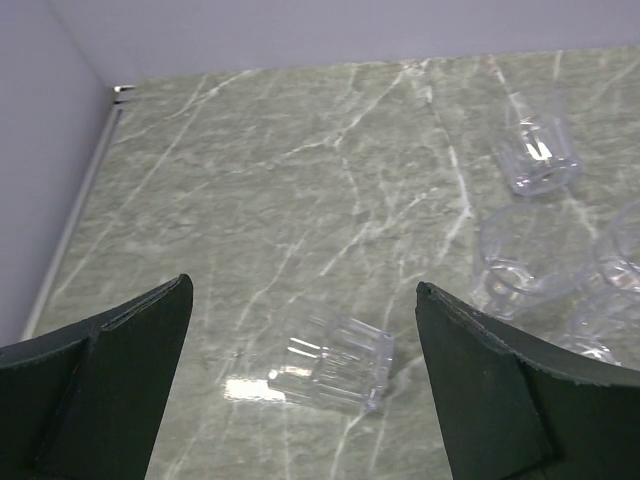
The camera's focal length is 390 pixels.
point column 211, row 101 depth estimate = 56.8 centimetres.
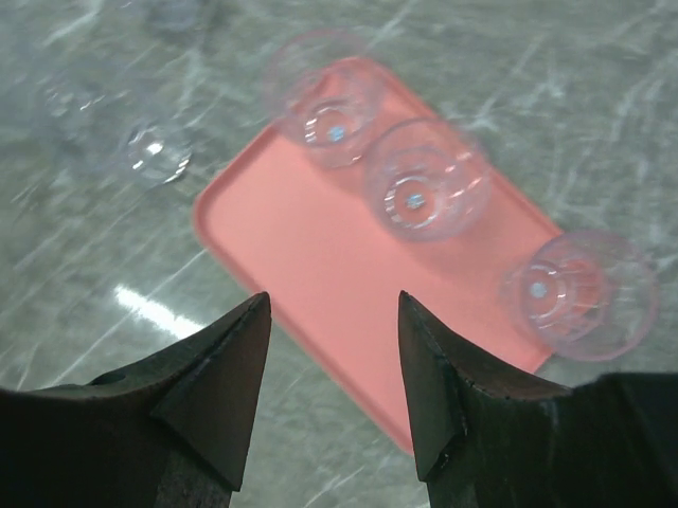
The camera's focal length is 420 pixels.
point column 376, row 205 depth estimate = 36.6 centimetres.
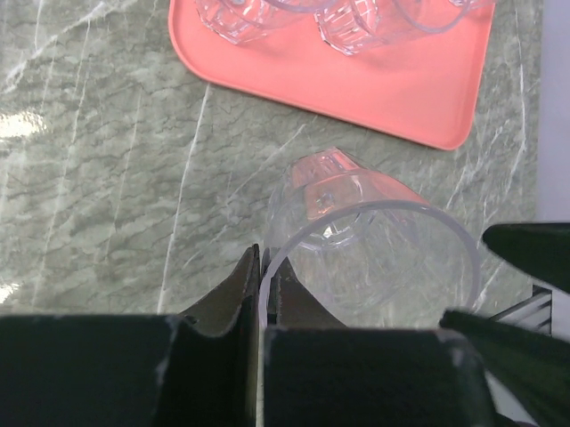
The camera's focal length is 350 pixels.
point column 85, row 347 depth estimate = 3.2 centimetres.
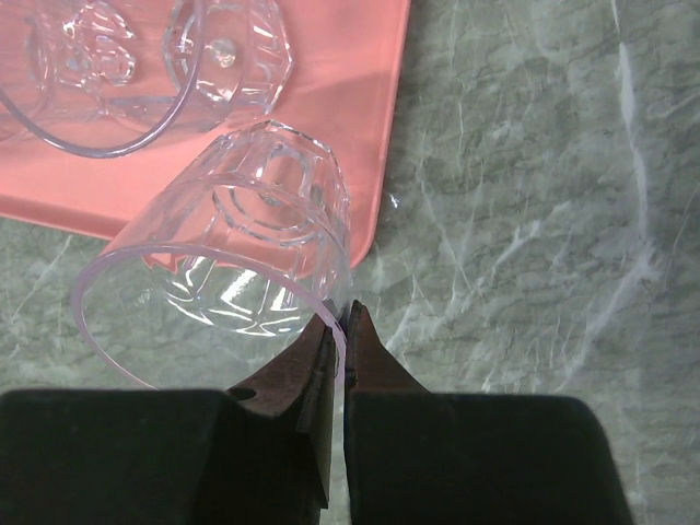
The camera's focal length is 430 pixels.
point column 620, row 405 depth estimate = 21.8 centimetres.
